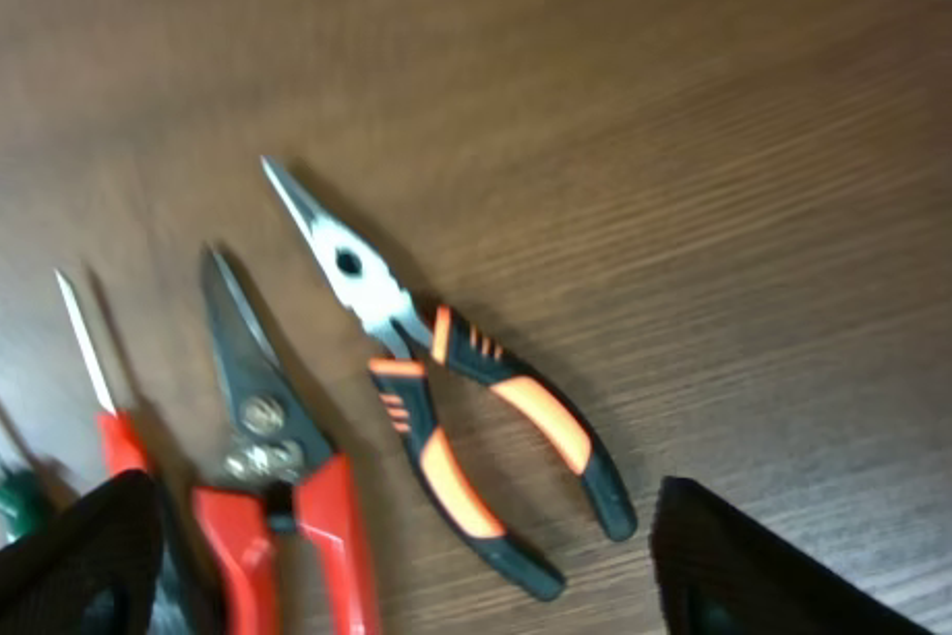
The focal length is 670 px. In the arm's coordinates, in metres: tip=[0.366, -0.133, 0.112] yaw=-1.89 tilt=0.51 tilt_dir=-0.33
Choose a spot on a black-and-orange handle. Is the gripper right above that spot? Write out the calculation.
Black-and-orange handle: at (464, 348)
Going straight down, the gripper lands at: (404, 402)
Offset right in the picture ≈ 0.018 m
Offset up in the picture ≈ 0.016 m
Picture right, in the arm's axes = (cos(yaw), sin(yaw)) = (cos(-1.89), sin(-1.89)) = (-0.314, -0.949)
Picture up, in the arm's axes = (-sin(yaw), cos(yaw)) = (0.949, -0.314)
Move = offset right × picture right + offset up × picture up = 0.018 × (-0.314, -0.949) + 0.016 × (0.949, -0.314) = (0.010, -0.022) m
New position = tip + move = (0.366, -0.133) + (0.010, -0.022) = (0.376, -0.155) m
Distance to move = √(0.010² + (-0.022)²) = 0.024 m
Lined up (within 0.02 m)? 0.024 ≥ 0.02, so no
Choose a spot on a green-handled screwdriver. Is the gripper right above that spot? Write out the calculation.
Green-handled screwdriver: at (19, 499)
Going straight down, the gripper lands at: (404, 402)
Offset right in the picture ≈ -0.123 m
Offset up in the picture ≈ -0.034 m
Picture right, in the arm's axes = (cos(yaw), sin(yaw)) = (cos(-1.89), sin(-1.89)) = (-0.314, -0.949)
Picture up, in the arm's axes = (-sin(yaw), cos(yaw)) = (0.949, -0.314)
Move = offset right × picture right + offset up × picture up = -0.123 × (-0.314, -0.949) + (-0.034) × (0.949, -0.314) = (0.006, 0.127) m
New position = tip + move = (0.366, -0.133) + (0.006, 0.127) = (0.372, -0.006) m
Distance to move = √(0.006² + 0.127²) = 0.127 m
Lined up (within 0.02 m)? 0.127 ≥ 0.02, so no
